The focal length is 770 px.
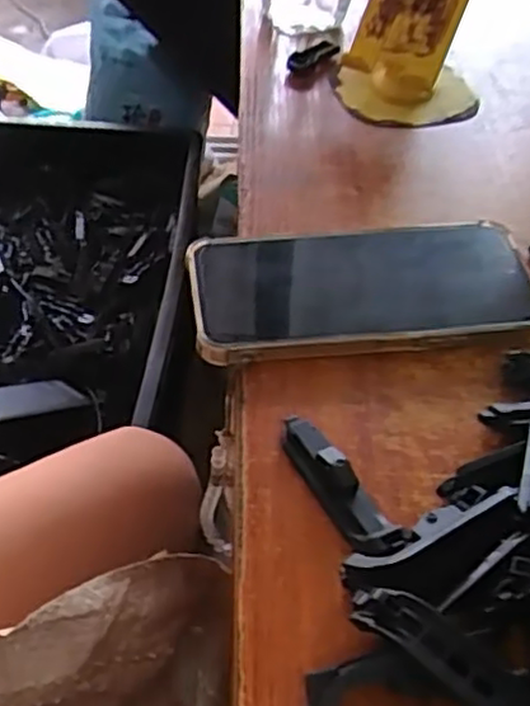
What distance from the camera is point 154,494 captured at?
45.0 centimetres

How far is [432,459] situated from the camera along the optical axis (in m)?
0.333

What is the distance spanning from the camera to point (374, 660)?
9.73 inches

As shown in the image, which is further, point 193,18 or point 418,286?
point 193,18

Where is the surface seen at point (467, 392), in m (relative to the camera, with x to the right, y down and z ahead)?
(0.092, 0.019, 0.362)

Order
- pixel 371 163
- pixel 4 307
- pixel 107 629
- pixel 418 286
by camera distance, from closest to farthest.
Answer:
pixel 107 629 < pixel 418 286 < pixel 371 163 < pixel 4 307

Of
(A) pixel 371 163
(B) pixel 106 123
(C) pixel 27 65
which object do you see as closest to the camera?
(A) pixel 371 163

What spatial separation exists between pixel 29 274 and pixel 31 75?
0.573 metres

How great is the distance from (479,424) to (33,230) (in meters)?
0.765

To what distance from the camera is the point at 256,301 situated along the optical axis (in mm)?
376

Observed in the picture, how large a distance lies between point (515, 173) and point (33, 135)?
753mm

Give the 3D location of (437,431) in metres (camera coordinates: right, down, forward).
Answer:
(0.076, 0.035, 0.344)

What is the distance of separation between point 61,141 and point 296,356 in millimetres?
800

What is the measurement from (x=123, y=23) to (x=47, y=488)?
83.1 cm

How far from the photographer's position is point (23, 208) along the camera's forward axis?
992mm

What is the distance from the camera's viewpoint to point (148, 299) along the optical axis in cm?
89.2

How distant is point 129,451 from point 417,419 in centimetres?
18.9

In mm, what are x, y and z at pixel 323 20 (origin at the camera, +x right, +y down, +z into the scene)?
(44, -258, 632)

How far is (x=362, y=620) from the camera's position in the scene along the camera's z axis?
25.2cm

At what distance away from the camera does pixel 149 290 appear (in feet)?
2.962

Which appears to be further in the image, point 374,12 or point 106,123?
point 106,123

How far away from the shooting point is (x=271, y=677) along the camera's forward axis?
0.845ft

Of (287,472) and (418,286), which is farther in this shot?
(418,286)
